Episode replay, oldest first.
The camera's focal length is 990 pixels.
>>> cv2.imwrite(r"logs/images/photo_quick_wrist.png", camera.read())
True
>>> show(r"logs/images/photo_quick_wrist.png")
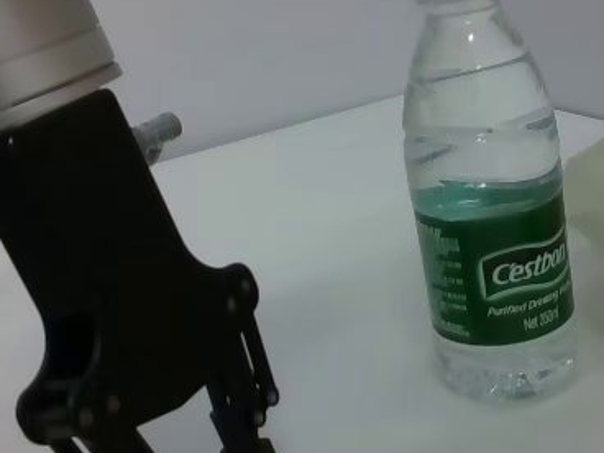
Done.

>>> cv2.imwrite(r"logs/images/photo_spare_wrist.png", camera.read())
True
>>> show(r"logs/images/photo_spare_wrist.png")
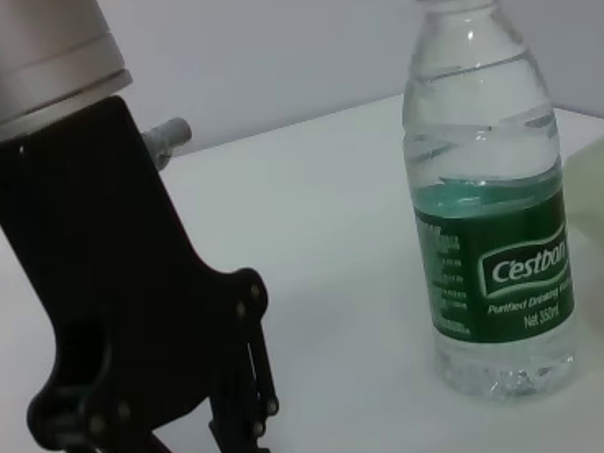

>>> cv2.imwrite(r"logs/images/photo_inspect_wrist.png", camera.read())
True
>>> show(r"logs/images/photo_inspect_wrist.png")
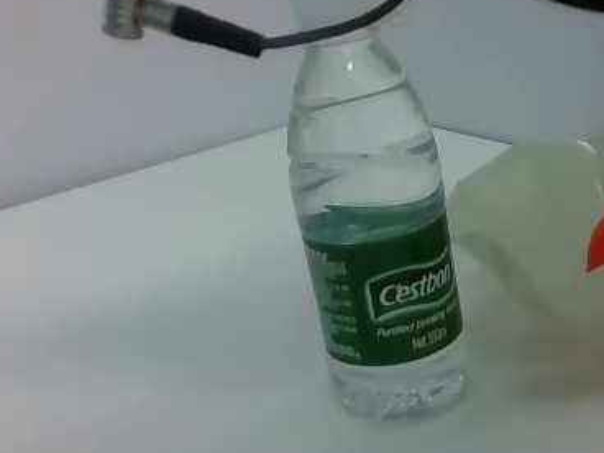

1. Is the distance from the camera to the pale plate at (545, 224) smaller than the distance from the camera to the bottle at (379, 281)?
No.
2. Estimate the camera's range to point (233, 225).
Roughly 70.6 centimeters.
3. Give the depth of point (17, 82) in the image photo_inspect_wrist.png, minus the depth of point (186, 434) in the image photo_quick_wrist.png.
41.0 centimeters.
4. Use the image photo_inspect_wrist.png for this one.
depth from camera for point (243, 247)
Roughly 66.2 centimeters.
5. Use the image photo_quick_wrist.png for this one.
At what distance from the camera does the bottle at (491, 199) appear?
Roughly 36.7 centimeters.
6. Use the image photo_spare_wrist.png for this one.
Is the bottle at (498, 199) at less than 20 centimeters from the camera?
No.
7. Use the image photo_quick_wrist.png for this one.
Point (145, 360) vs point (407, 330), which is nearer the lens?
Point (145, 360).
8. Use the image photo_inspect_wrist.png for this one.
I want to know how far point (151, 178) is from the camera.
Roughly 86.5 centimeters.
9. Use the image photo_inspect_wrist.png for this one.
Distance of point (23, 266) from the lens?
Roughly 70.9 centimeters.
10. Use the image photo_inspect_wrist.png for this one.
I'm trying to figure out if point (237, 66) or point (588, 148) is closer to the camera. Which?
Point (588, 148).
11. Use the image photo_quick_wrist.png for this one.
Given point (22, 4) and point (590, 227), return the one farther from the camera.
Point (590, 227).
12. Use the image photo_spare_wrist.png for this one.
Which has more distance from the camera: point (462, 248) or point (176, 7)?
Point (176, 7).
